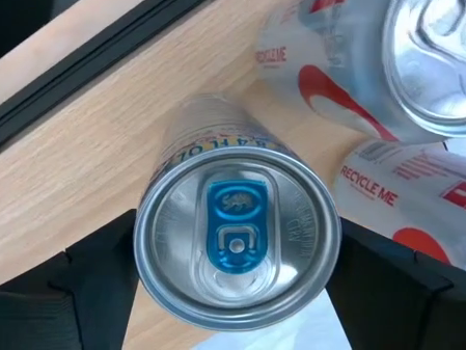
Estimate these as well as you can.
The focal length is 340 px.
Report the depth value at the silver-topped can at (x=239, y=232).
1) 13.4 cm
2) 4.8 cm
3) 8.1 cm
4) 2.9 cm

3) 8.1 cm

